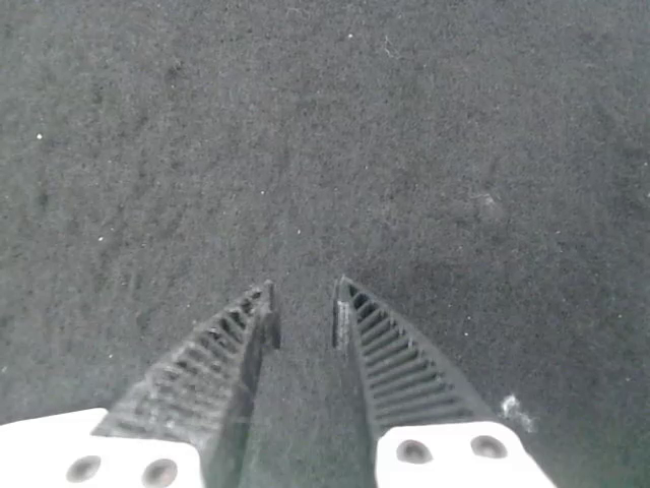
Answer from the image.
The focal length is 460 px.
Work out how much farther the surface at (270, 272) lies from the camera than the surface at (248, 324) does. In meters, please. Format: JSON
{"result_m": 0.049}
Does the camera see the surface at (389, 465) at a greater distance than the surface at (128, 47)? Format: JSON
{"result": false}
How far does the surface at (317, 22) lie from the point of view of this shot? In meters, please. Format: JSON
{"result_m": 0.174}
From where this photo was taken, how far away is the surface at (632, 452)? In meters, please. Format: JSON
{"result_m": 0.145}
